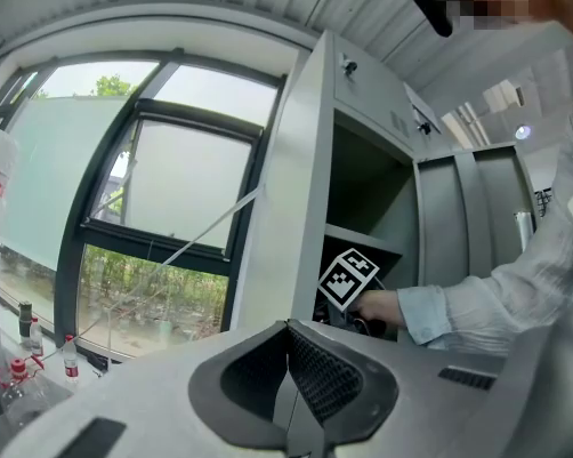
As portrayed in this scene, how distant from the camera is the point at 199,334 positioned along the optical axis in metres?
0.78

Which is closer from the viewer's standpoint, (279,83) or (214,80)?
(214,80)

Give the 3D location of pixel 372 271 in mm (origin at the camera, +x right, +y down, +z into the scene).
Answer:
(136, 66, 252)

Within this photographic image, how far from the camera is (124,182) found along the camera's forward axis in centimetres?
75.3

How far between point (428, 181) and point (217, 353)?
485mm

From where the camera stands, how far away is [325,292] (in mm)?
267

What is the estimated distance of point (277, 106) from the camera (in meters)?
1.10

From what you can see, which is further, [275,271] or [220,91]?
[220,91]

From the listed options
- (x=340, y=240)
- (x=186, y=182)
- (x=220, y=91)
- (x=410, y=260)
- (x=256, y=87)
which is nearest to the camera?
(x=340, y=240)

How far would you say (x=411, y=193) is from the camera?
37.4cm

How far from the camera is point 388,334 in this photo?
0.32 metres

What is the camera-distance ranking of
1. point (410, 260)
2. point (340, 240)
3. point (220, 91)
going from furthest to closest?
point (220, 91) → point (410, 260) → point (340, 240)

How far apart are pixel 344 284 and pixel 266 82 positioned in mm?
1635

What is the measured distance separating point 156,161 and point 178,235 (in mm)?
482

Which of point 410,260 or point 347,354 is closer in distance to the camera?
point 347,354

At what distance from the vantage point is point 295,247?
0.23 metres

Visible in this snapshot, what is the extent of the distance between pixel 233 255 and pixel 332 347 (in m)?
0.80

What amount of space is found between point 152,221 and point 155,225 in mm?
33

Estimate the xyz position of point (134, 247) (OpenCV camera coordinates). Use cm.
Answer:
(-75.0, 8.5, 67.5)

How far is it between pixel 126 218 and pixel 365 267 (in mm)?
1112

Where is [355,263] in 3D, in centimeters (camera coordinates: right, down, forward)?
(10.9, 5.4, 26.0)

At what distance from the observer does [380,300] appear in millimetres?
241

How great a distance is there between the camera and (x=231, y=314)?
2.422ft
